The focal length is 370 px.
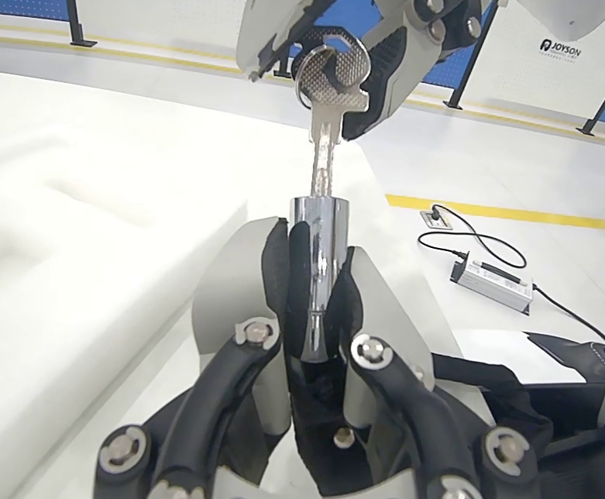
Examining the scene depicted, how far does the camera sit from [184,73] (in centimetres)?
253.3

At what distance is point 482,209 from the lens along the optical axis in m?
1.84

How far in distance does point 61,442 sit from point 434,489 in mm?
198

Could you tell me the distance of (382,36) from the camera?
0.442ft

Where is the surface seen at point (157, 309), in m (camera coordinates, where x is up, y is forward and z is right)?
(-0.037, 0.233, -0.090)

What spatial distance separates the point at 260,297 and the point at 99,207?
245mm

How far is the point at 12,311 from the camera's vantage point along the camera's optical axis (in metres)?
0.20

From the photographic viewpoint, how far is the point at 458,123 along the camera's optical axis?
281.4 cm

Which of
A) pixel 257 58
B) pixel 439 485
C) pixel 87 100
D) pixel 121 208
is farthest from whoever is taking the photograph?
pixel 87 100

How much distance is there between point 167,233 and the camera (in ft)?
0.90

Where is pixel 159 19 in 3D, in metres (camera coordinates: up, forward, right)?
(1.589, 2.581, -0.987)

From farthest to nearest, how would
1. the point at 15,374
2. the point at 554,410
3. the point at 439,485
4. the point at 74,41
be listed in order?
the point at 74,41, the point at 554,410, the point at 15,374, the point at 439,485

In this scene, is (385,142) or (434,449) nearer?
(434,449)

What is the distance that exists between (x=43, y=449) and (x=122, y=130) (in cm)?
37.6

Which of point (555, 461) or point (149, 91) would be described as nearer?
point (555, 461)

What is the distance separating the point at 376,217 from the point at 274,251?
32.4cm

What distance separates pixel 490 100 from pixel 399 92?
3.60 meters

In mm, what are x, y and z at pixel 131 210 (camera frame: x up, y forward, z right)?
(30, 293, -133)

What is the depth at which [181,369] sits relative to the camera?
22.9 cm

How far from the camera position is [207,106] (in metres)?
2.18

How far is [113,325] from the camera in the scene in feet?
0.65

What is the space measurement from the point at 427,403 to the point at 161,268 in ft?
0.67
